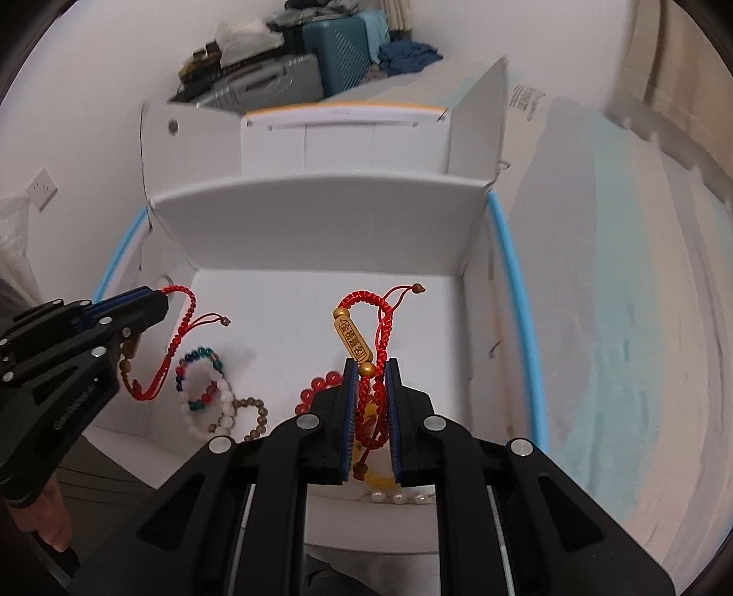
How much farther off is point <153, 285> than the gold charm at pixel <353, 342>? Tell me briefly.
About 10.9 cm further away.
What distance is point <444, 210> from the camera at? Answer in a sentence.
That's 22.0 cm.
What's the distance from my viewpoint to point <515, 347>? Answer in a sentence.
The depth is 14.2 cm.
Based on this photo, what's the distance between point <191, 135> and the gold charm at pixel <353, 342>? Tell me briefly.
Looks like 34.8 cm.
If I'm looking through this camera, how far away is point <380, 239>? Tell me briefly.
About 25.5 cm.
Tell me the distance from the camera to point <235, 365>. Tell me briefly.
Estimated at 24.9 cm.
What's the distance to point <418, 352> from the camera position? Tell me briefly.
25.1 cm from the camera.
distance from camera to point <191, 135>? Answer in a sentence.
I'd estimate 26.0 cm.
